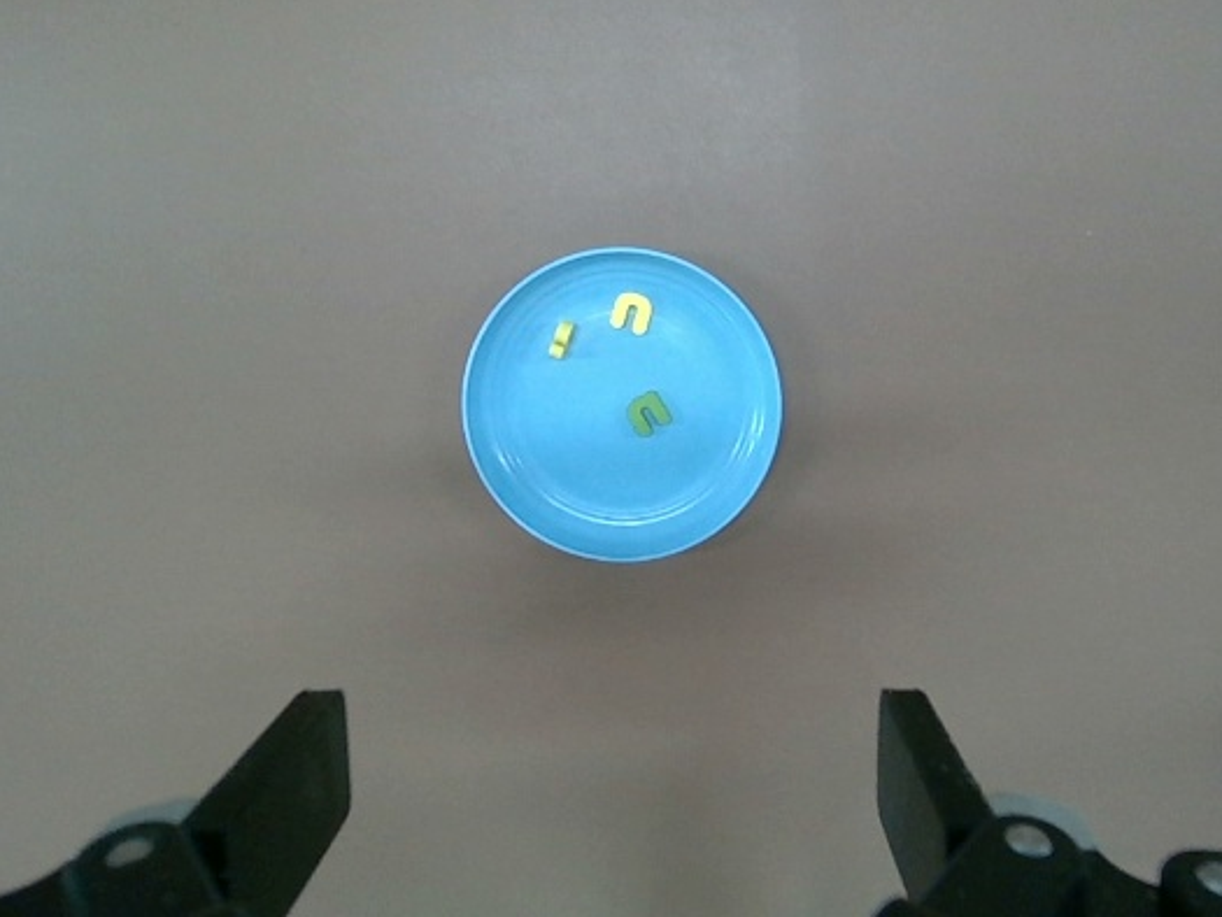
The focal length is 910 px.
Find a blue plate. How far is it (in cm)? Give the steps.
Pixel: (627, 445)
Edges: (510, 292), (734, 516)
Size in the image = sqrt((734 - 510)**2 + (516 - 292)**2) = 317 px
True size ~ 19.7 cm
Distance = focal length * true size / size in the image = 910 * 19.7 / 317 = 56.6 cm
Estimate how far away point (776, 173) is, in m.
0.562
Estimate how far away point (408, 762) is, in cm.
61.7
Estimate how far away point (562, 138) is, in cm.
55.9
